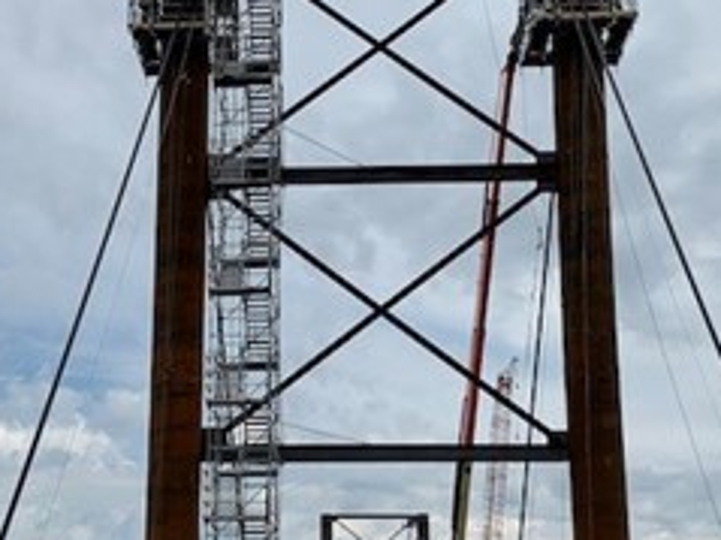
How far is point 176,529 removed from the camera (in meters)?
35.4

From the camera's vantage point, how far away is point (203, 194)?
126 feet

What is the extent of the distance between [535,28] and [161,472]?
15182mm

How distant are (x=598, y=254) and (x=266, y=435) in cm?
969

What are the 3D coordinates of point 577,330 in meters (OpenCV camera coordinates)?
(5.18, 1.44, 36.86)

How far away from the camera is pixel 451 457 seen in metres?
37.1

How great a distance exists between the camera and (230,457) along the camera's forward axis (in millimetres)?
38661

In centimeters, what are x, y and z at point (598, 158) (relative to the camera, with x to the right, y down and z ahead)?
(585, -274, 3815)

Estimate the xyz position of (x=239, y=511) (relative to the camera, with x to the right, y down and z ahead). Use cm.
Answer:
(-307, 613, 3890)

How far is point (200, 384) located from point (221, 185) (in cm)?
565

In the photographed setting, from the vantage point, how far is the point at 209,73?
39.5 meters

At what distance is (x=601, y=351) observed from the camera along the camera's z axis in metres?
36.5

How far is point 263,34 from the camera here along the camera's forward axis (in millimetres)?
41643

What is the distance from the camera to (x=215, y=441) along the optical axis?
3845 centimetres

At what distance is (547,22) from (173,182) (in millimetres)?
10397

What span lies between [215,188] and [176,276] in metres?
3.58

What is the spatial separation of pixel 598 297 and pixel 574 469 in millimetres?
4136

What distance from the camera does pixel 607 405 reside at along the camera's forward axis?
36406 mm
